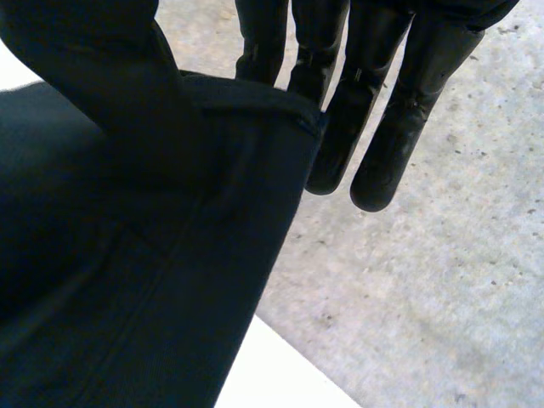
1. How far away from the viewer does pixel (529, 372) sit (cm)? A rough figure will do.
The camera is 43 cm from pixel (529, 372).
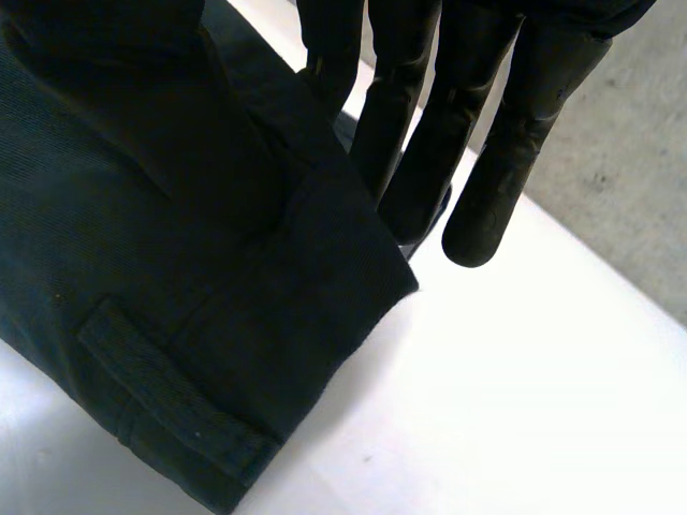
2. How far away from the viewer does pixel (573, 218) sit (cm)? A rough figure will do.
The camera is 58 cm from pixel (573, 218).
